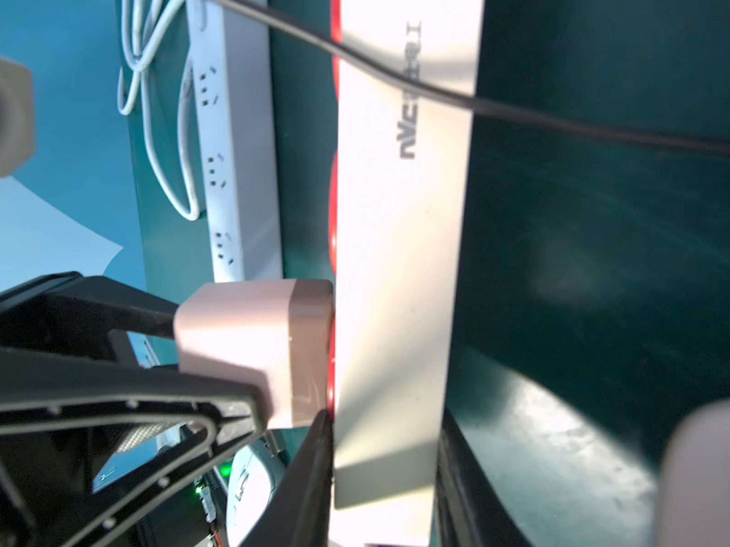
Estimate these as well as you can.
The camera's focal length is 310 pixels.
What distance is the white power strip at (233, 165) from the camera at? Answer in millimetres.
156

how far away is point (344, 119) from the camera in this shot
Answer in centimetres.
6.4

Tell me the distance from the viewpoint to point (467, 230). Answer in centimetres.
10.5

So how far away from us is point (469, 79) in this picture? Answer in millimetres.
61

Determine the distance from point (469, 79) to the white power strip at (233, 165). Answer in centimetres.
13.1

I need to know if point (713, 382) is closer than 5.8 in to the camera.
Yes.

